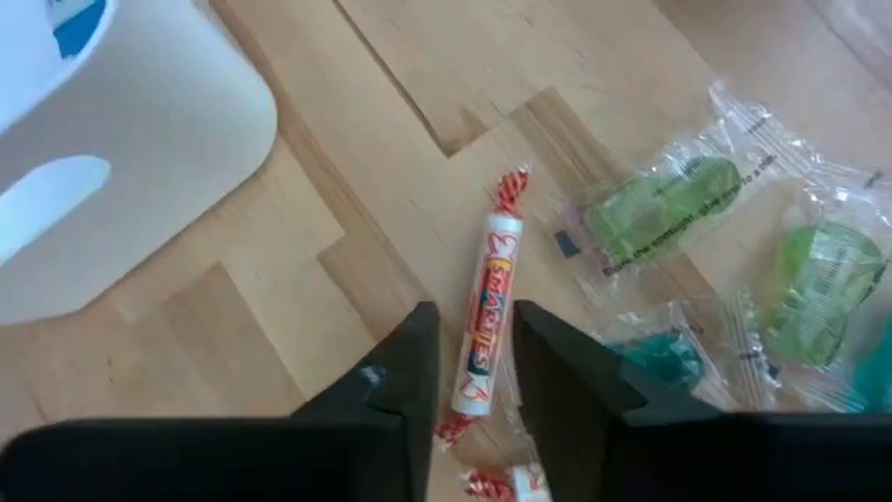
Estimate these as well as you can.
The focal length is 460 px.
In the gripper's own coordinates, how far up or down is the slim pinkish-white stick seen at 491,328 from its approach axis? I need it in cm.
1.7 cm down.
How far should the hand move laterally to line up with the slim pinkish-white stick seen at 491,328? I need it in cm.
0.4 cm right.
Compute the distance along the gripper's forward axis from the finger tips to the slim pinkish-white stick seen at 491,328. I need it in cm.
2.7 cm.
